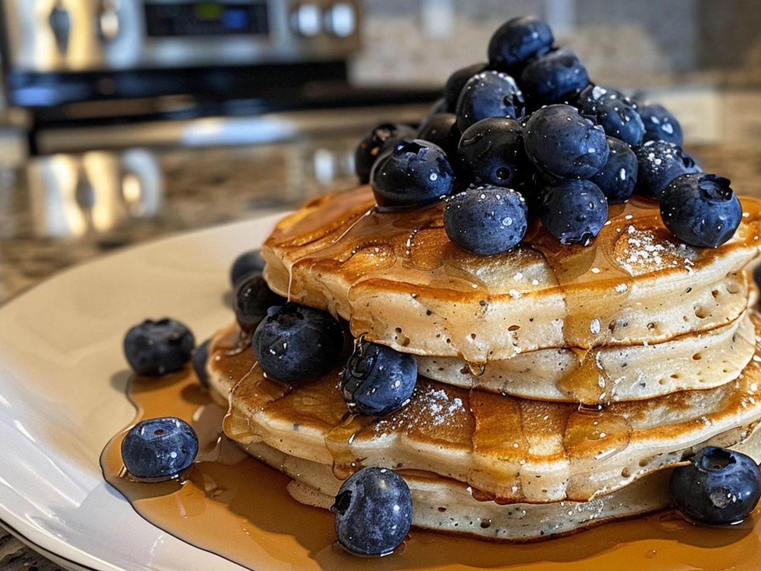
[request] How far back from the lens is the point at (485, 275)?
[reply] 24cm
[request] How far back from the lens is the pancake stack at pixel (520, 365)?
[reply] 25cm
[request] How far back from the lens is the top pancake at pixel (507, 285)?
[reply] 24cm
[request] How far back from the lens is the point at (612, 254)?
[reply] 25cm
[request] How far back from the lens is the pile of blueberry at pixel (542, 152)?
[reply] 24cm
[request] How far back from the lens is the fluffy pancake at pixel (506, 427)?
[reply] 24cm
